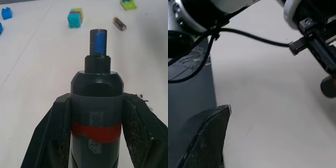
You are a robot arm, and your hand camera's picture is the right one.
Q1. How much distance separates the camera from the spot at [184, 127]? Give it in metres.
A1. about 0.076 m

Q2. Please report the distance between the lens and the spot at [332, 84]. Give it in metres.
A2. about 0.243 m

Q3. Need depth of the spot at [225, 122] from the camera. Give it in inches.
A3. about 3.8 in

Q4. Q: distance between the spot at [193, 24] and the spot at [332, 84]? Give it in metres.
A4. about 0.207 m

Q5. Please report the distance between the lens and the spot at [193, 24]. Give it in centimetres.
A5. about 31.4 cm

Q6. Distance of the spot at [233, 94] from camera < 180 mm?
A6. no

